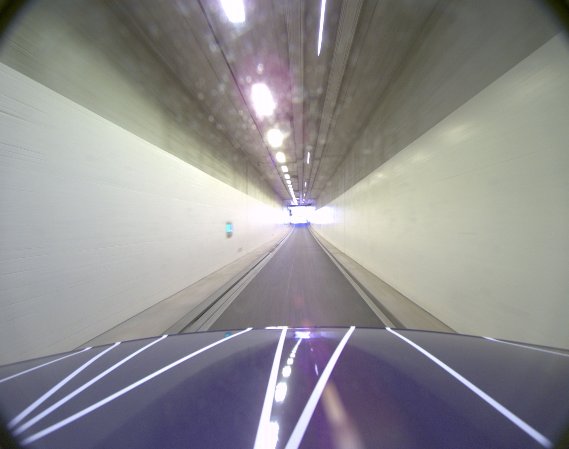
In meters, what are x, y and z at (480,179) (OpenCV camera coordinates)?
(2.23, -0.54, 2.29)

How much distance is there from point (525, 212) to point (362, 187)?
5137mm

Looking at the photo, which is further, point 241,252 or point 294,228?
point 294,228

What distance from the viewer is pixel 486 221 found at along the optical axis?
223 cm

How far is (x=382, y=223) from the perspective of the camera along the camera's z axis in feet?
16.7

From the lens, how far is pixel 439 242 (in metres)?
2.99

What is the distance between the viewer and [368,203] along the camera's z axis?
6.14 meters

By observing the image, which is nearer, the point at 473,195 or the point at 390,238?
the point at 473,195

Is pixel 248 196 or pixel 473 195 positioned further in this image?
pixel 248 196

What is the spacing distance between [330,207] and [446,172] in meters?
11.8

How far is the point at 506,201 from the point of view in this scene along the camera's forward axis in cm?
201

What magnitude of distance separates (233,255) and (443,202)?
6984 millimetres

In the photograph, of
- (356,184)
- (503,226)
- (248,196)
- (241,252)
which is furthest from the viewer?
(248,196)

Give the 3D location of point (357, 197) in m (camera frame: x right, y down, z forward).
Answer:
(2.67, -1.07, 7.38)

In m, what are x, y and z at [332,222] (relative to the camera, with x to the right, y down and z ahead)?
(3.20, -0.28, 13.59)

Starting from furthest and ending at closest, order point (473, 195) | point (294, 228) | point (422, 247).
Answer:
point (294, 228) → point (422, 247) → point (473, 195)

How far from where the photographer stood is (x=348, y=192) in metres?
8.97

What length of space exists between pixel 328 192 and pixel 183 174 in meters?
12.4

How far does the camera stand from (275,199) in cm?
2086

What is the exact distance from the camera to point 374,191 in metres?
5.62

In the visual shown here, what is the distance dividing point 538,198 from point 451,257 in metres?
1.19

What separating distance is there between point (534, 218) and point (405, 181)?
2.37 metres

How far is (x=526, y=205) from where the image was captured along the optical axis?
182 cm
